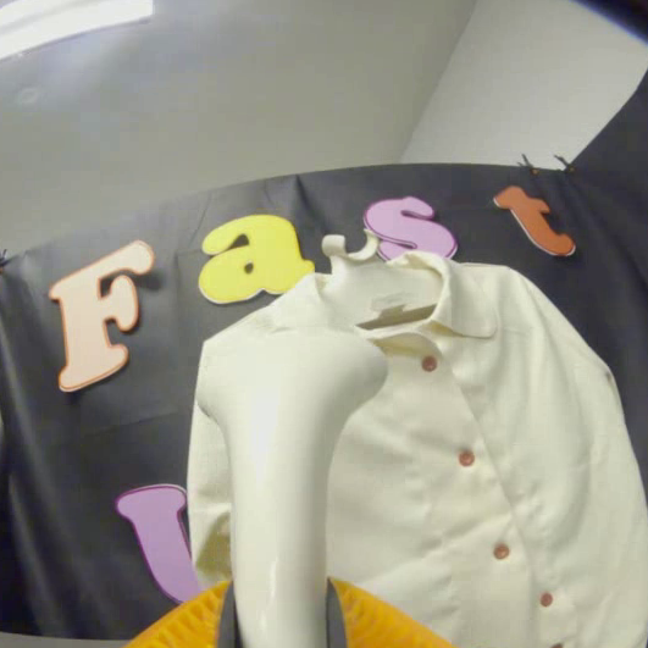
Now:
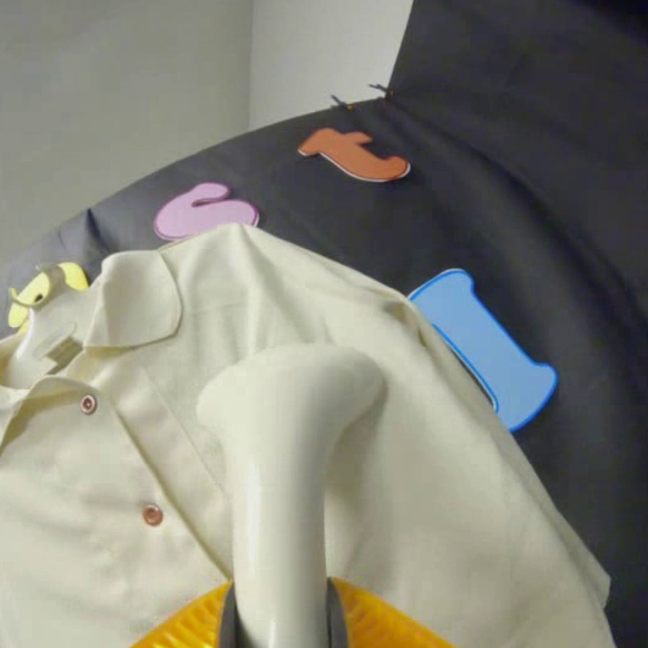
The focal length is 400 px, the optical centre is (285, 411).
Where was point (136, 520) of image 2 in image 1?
[454, 452]
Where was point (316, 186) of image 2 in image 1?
[495, 235]
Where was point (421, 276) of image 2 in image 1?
hidden
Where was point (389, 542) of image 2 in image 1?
[583, 500]
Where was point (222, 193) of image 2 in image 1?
[428, 213]
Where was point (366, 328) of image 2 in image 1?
[595, 388]
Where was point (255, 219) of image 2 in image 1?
[454, 248]
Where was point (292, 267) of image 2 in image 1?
[554, 319]
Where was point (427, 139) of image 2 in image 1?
[590, 225]
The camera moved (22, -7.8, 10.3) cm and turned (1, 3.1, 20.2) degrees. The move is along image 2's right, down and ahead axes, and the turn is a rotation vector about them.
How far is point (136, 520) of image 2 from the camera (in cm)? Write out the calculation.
Match in image 1: (454, 452)
Lens distortion: too large to triangulate
Depth ~ 21.8 cm
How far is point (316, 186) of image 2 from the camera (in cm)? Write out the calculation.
Match in image 1: (495, 235)
Lens distortion: too large to triangulate
Depth ~ 69.9 cm
